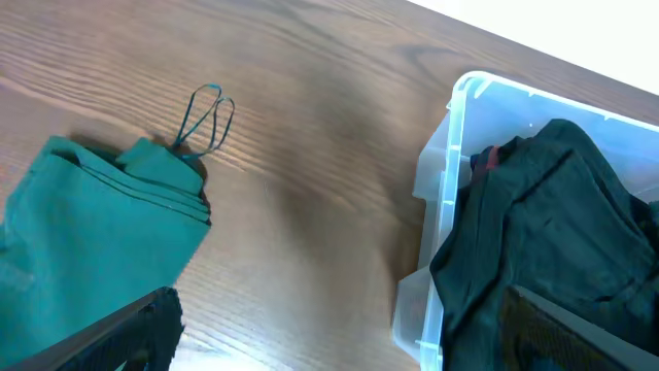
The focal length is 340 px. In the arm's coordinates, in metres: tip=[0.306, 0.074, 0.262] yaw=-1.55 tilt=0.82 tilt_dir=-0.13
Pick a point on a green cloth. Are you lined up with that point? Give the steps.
Green cloth: pixel (94, 247)
Going straight down, the gripper lands at: (286, 308)
Error right in the picture ~ -0.190 m
Error up in the picture ~ 0.052 m
Picture right, in the arm's axes = (cos(yaw), sin(yaw)) = (cos(-1.55), sin(-1.55)) = (0.021, -1.000)
Picture up, in the arm's axes = (-sin(yaw), cos(yaw)) = (1.000, 0.021)
Move = error right * picture right + error up * picture up = -0.190 * (0.021, -1.000) + 0.052 * (1.000, 0.021) = (0.048, 0.191) m
Goal = tip + move = (0.306, 0.074) + (0.048, 0.191) = (0.354, 0.265) m
Length of the move = sqrt(0.048**2 + 0.191**2) = 0.197 m
Lined up (within 0.02 m)? 0.197 >= 0.02, so no
